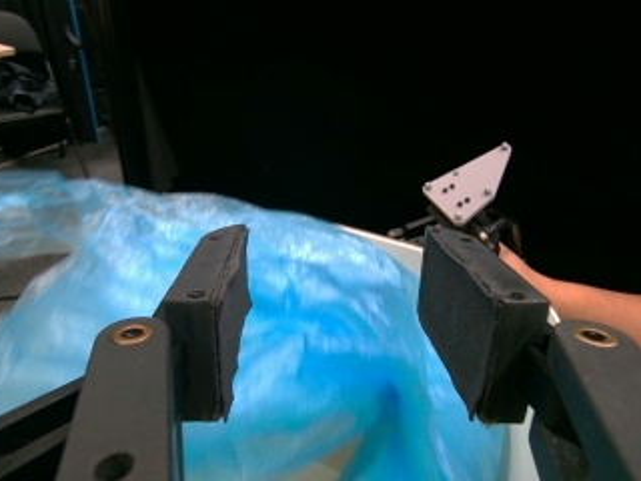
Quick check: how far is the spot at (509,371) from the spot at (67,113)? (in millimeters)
2478 millimeters
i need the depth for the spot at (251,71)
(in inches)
52.0 inches
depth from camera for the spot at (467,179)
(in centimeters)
37.5 centimeters
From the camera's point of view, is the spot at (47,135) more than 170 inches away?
no
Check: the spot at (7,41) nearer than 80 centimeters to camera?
no
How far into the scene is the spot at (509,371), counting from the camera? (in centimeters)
8.0 centimeters
